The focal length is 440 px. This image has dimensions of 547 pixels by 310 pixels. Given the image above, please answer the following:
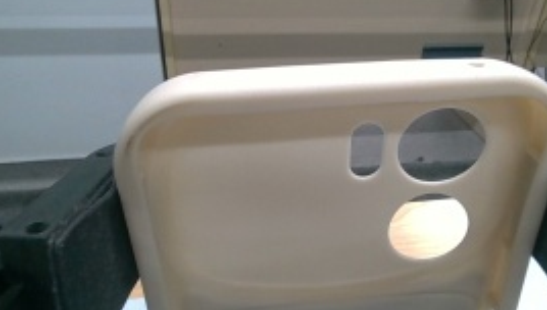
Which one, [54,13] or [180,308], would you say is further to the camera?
[54,13]

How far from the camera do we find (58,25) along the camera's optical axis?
46.68 inches

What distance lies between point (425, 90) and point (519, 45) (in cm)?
162.0

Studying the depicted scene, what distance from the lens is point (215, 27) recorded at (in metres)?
1.278

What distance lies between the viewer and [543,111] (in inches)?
2.87

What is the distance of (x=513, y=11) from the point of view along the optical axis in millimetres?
1356

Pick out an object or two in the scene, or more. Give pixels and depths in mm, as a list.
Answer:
- cream phone case (337,227): 86 mm

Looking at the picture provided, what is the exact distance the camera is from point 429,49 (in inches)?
55.51

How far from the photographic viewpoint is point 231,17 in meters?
1.267

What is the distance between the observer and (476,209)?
0.086 meters

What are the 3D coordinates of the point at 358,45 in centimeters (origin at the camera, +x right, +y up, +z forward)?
(26.7, 34.5, 137.1)

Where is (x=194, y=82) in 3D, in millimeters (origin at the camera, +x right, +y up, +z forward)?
(-12, 11, 70)

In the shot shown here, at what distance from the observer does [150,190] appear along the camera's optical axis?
7.8cm

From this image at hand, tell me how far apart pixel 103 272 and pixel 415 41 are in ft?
4.754

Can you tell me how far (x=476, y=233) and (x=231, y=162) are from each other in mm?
51

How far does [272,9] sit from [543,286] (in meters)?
1.098

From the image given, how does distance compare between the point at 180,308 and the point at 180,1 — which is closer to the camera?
the point at 180,308

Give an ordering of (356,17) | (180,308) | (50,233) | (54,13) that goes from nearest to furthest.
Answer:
(50,233)
(180,308)
(54,13)
(356,17)
